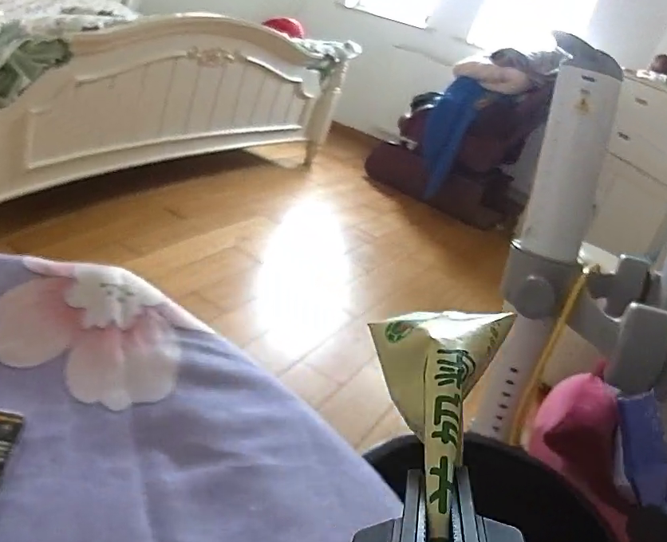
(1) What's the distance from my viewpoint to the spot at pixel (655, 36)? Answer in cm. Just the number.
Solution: 225
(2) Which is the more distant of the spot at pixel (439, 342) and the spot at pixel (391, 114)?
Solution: spot at pixel (391, 114)
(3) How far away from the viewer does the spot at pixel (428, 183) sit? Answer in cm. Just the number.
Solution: 246
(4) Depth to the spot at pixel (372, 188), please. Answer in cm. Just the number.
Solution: 254
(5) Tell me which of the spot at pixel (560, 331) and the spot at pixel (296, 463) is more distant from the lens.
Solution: spot at pixel (560, 331)
